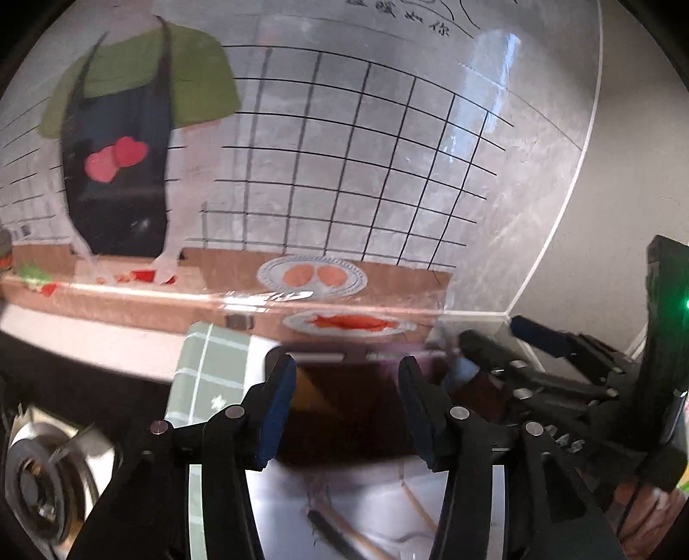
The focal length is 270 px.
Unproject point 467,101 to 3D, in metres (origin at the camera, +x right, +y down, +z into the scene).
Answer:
(0.113, -0.176, 0.180)

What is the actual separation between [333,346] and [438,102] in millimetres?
228

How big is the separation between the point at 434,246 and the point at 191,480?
0.338 metres

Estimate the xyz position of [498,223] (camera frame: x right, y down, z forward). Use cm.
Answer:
(18.2, -8.0, 27.2)

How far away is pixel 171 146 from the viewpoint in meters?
0.168

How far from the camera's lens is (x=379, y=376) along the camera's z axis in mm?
192

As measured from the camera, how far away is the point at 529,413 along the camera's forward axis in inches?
3.37

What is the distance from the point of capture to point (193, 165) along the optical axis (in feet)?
0.606

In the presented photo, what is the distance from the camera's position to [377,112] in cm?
18.5

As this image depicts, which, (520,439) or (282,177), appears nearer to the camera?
(520,439)

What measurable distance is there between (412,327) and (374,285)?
84 mm

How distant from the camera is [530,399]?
3.43 inches

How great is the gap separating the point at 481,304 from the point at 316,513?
0.339m

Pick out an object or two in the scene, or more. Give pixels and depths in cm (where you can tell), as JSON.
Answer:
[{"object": "dark maroon container", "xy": [345, 414]}, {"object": "green checked cloth", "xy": [207, 375], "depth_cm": 23.6}, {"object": "stove burner", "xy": [39, 483]}, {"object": "worktop", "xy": [86, 340]}]

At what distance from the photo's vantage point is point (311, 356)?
0.182 metres

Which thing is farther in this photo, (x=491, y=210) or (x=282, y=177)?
(x=491, y=210)

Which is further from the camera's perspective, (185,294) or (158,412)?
(185,294)

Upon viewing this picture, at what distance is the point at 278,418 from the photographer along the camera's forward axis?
0.083 m
